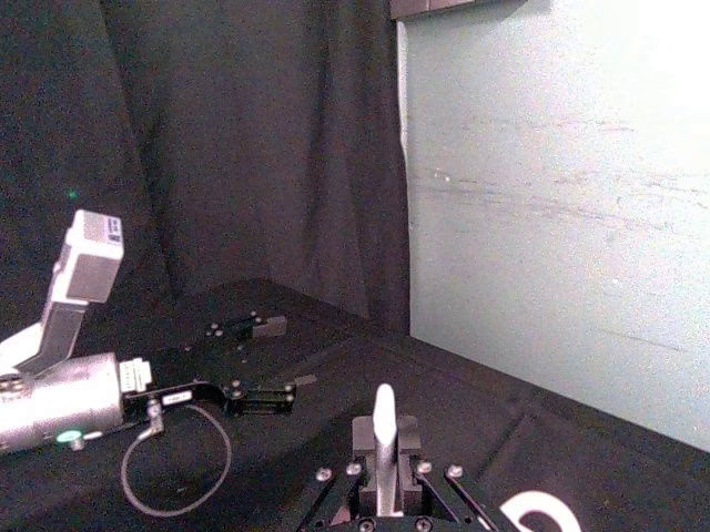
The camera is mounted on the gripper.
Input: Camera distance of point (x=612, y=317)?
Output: About 718 millimeters.
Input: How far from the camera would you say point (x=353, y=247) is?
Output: About 950 millimeters.
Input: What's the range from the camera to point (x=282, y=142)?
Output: About 829 millimeters.
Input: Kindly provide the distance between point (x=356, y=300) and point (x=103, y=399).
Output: About 700 millimeters.
